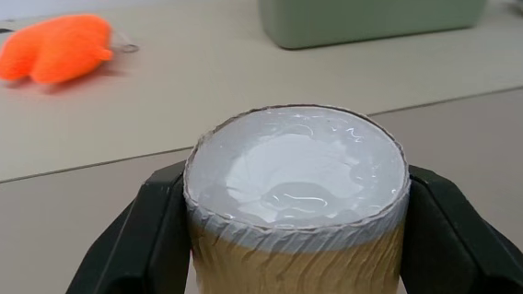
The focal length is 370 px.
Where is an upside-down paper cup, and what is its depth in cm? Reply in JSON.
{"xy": [298, 239], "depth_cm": 6.5}
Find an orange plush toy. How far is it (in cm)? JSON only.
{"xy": [52, 48], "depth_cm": 31.4}
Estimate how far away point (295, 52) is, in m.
0.373
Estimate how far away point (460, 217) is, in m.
0.068
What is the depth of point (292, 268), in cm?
6.8
